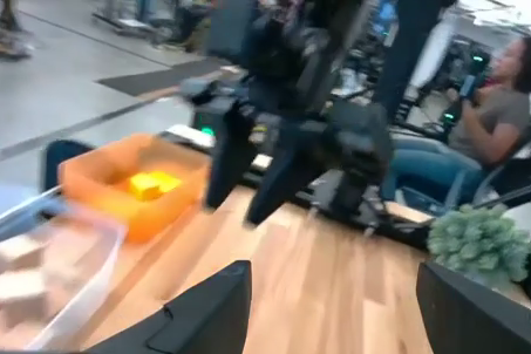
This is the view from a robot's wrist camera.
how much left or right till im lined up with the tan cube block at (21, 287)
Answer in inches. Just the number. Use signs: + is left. 9.5
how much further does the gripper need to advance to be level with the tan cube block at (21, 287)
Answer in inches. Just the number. 6.6
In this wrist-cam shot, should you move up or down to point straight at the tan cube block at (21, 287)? down
